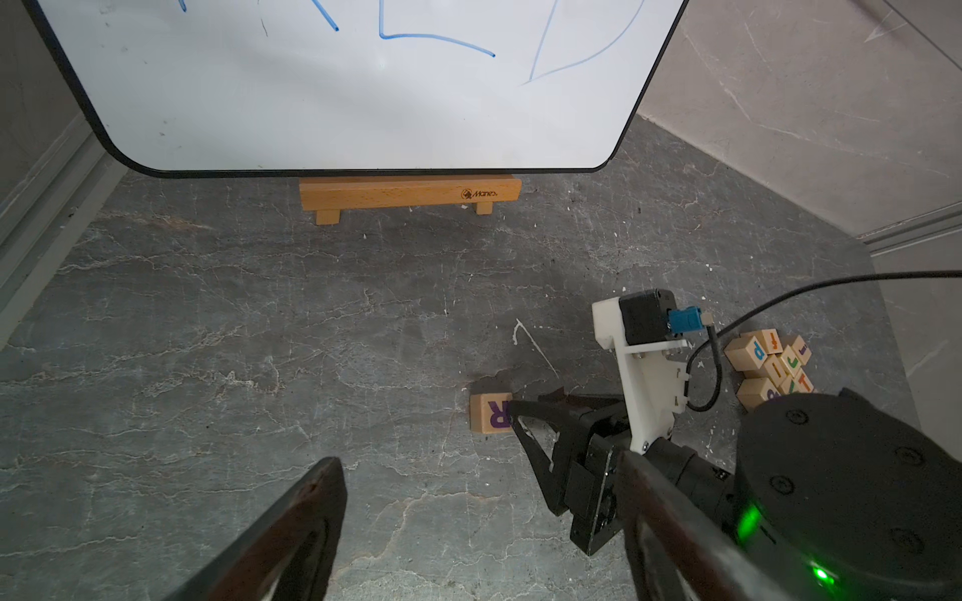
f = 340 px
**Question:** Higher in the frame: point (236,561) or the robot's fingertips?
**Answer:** the robot's fingertips

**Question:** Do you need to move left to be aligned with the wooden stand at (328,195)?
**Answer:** yep

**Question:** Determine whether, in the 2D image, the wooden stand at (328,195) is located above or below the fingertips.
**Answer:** above

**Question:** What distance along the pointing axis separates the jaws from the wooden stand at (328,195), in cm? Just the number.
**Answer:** 19.5

